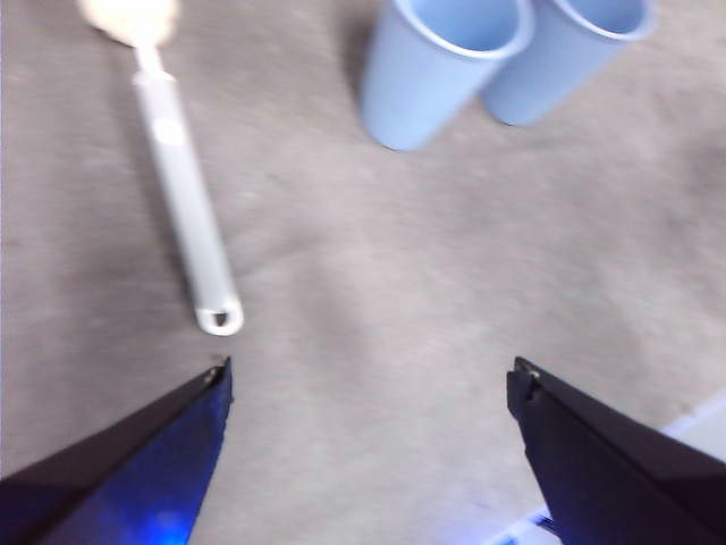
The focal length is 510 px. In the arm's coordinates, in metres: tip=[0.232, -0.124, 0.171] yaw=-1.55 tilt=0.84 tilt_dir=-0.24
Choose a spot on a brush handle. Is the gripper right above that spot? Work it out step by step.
Brush handle: at (218, 307)
Spot straight below the gripper: (288, 453)
Gap right in the picture ≈ -0.044 m
Gap up in the picture ≈ 0.076 m
Picture right, in the arm's axes = (cos(yaw), sin(yaw)) = (cos(-1.55), sin(-1.55)) = (0.021, -1.000)
Picture up, in the arm's axes = (-sin(yaw), cos(yaw)) = (1.000, 0.021)
Move = gap right · picture right + gap up · picture up = -0.044 · (0.021, -1.000) + 0.076 · (1.000, 0.021) = (0.075, 0.046) m
Target = tip + move = (0.232, -0.124) + (0.075, 0.046) = (0.307, -0.078) m
Distance to move = √(0.075² + 0.046²) = 0.088 m
Lined up (within 0.02 m)? 0.088 ≥ 0.02, so no
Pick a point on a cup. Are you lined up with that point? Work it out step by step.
Cup: at (437, 50)
Spot straight below the gripper: (288, 453)
Gap right in the picture ≈ 0.052 m
Gap up in the picture ≈ 0.194 m
Picture right, in the arm's axes = (cos(yaw), sin(yaw)) = (cos(-1.55), sin(-1.55)) = (0.021, -1.000)
Picture up, in the arm's axes = (-sin(yaw), cos(yaw)) = (1.000, 0.021)
Move = gap right · picture right + gap up · picture up = 0.052 · (0.021, -1.000) + 0.194 · (1.000, 0.021) = (0.195, -0.048) m
Target = tip + move = (0.232, -0.124) + (0.195, -0.048) = (0.427, -0.172) m
Distance to move = √(0.195² + (-0.048)²) = 0.201 m
Lined up (within 0.02 m)? 0.201 ≥ 0.02, so no
